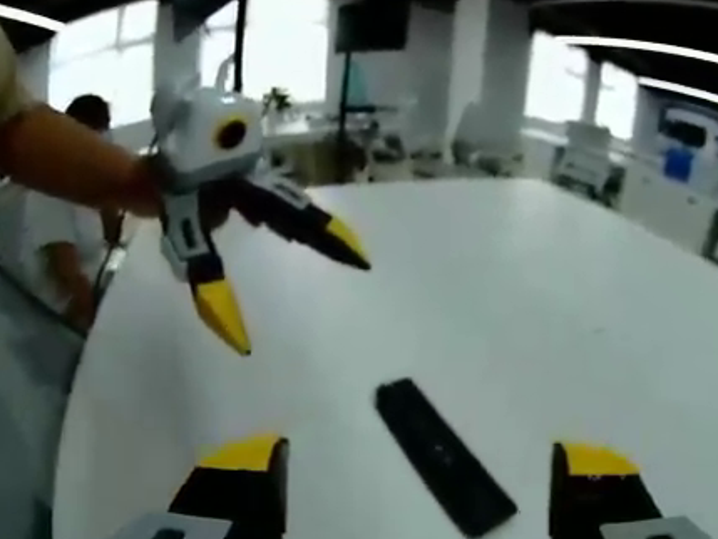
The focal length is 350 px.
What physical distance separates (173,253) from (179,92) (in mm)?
109

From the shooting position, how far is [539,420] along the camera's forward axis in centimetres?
25.5

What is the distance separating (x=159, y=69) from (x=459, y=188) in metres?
3.658

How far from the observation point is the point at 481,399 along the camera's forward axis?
28.4cm

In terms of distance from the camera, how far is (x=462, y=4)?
3227 mm

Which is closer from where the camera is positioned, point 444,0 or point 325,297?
point 325,297

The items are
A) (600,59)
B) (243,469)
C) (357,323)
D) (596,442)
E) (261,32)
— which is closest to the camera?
(243,469)

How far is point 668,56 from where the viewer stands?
8.515 ft

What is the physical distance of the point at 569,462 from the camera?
0.074m

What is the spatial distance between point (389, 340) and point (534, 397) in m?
0.157

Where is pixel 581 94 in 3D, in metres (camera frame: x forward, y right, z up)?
(3.568, 2.837, 2.354)

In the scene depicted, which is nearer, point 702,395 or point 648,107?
point 702,395

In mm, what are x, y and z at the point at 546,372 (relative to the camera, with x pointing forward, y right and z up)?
(307, 184, -105)

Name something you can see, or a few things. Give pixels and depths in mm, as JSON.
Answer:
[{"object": "remote", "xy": [446, 456], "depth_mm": 224}]

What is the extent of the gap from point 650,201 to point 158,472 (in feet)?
9.504

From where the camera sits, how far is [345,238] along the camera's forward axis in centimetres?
27.3

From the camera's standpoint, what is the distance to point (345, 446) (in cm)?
24.7

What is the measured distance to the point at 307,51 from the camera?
10.696ft
